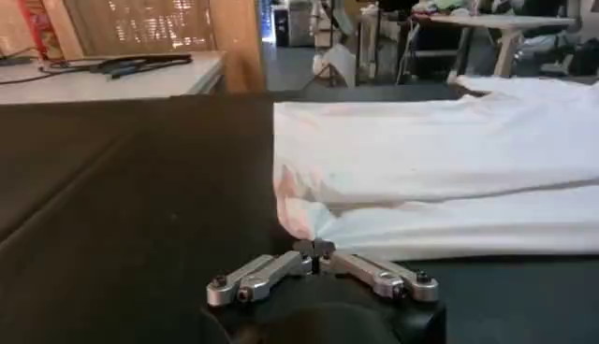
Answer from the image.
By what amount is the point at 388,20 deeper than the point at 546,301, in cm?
201.5 centimeters
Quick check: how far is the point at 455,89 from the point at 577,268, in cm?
44.2 centimeters
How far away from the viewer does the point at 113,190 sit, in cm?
31.0 centimeters
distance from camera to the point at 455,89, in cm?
56.9 centimeters
